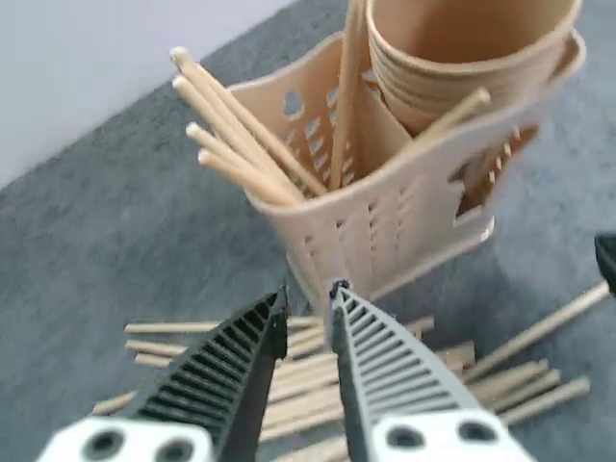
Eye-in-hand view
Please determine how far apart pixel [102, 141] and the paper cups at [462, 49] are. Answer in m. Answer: Somewhere around 0.352 m.
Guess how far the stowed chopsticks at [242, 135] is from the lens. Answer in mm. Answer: I'd estimate 178 mm.
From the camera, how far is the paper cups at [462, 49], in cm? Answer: The depth is 21.1 cm.
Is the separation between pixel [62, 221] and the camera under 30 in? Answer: yes
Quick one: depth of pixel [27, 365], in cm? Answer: Looks like 32.2 cm.
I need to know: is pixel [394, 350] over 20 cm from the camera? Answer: no
